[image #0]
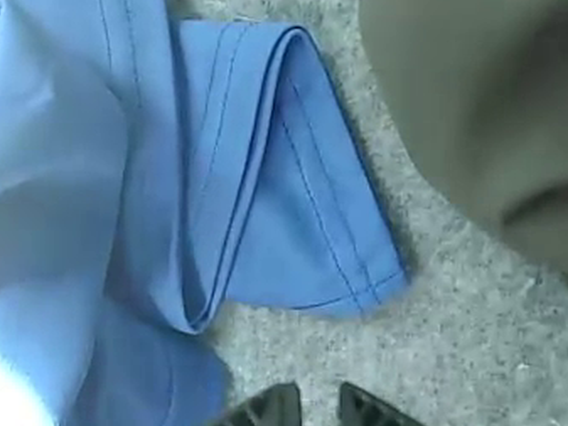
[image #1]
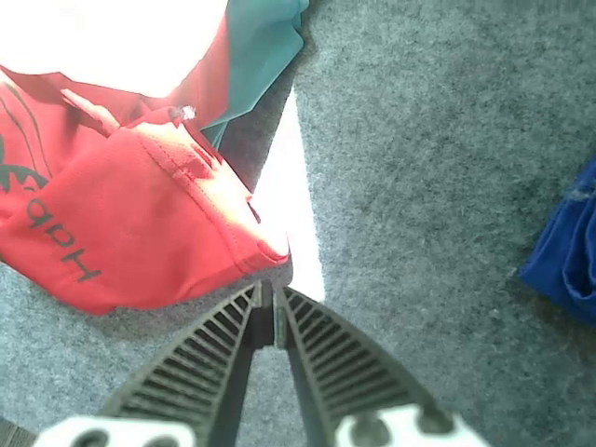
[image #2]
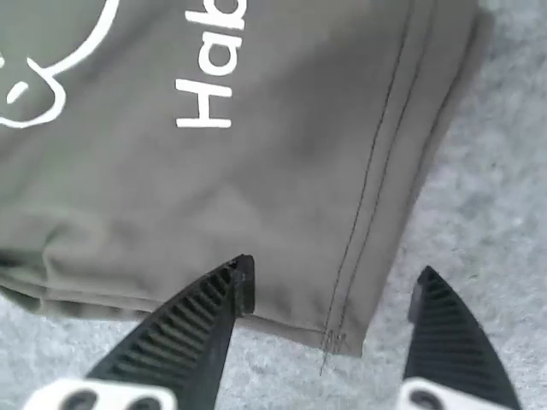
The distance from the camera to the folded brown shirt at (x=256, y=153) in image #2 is 15.7 cm.
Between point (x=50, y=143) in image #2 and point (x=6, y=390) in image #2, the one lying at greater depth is point (x=6, y=390) in image #2.
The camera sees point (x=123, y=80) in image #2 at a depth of 14.7 cm.
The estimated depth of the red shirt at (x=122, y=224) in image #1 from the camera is 20.2 cm.
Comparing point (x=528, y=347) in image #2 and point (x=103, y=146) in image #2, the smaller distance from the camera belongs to point (x=103, y=146) in image #2.
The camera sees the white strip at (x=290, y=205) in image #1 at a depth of 25.7 cm.
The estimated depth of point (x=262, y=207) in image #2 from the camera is 17.0 cm.
